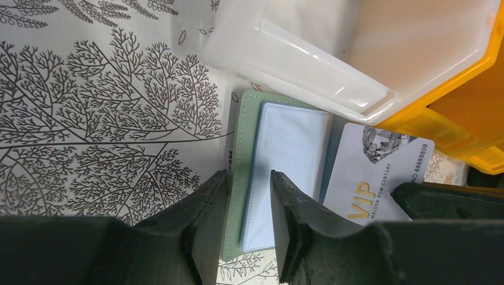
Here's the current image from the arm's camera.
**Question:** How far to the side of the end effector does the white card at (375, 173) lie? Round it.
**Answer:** right by 3 inches

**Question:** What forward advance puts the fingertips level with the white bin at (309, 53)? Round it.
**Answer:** 1 inch

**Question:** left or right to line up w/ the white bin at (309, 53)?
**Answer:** right

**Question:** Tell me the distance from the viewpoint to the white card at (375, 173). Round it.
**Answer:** 7 inches

